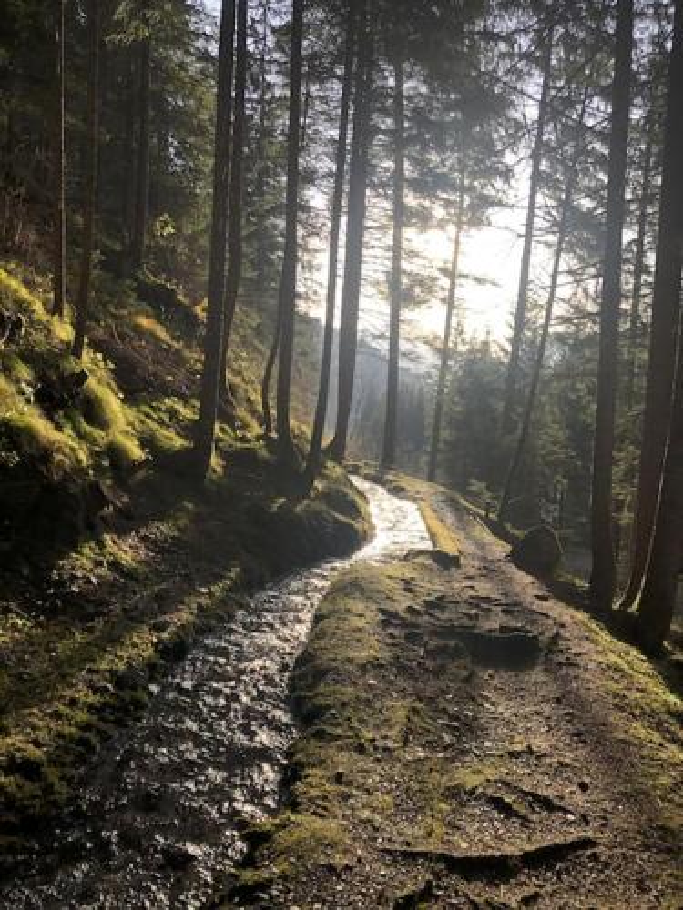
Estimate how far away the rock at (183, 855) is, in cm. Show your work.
Edge pixels: (161, 854), (201, 854)
True size ≈ 27.8 cm
Size in pixels = 201 − 161 = 40 px
Focal length ≈ 670 px
Depth = focal length × true size ÷ size in pixels = 670 × 27.8 ÷ 40 = 465.6 cm
